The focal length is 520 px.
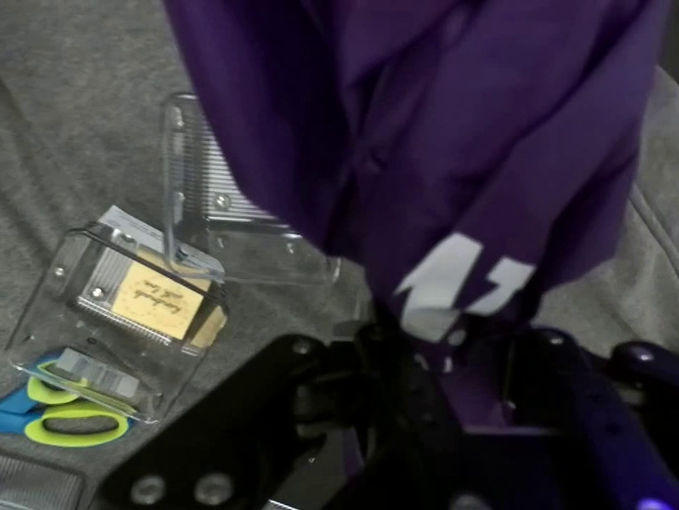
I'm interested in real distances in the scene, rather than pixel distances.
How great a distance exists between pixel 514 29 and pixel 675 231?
1.267 ft

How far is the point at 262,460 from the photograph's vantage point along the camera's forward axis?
98 mm

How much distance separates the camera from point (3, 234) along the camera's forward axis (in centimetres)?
36.4

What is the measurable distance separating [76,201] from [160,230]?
2.32 inches

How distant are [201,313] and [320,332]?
0.09 m

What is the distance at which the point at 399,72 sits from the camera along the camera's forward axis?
0.09m

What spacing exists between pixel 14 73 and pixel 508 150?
342 millimetres

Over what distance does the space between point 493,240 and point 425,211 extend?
1.6 cm

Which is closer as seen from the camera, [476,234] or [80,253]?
[476,234]

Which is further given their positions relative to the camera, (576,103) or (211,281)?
(211,281)

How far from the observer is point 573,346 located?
0.12 m

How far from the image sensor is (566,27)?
87mm

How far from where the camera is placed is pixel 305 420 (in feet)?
0.38

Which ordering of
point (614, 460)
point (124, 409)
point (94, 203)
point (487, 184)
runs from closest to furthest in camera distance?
point (614, 460)
point (487, 184)
point (94, 203)
point (124, 409)

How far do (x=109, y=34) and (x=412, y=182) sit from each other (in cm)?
30.0

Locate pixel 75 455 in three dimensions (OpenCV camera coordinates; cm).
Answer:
(-22.1, 16.8, 43.6)

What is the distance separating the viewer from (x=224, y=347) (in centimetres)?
41.1

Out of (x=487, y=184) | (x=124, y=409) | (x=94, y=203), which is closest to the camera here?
(x=487, y=184)

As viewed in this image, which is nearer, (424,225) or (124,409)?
(424,225)

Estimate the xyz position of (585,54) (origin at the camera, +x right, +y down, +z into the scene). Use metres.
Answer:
(0.043, -0.035, 0.091)

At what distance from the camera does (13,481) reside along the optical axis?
16.77 inches

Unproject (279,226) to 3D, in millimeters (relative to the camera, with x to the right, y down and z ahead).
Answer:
(-44, -21, 375)

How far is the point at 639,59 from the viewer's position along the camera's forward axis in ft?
0.31
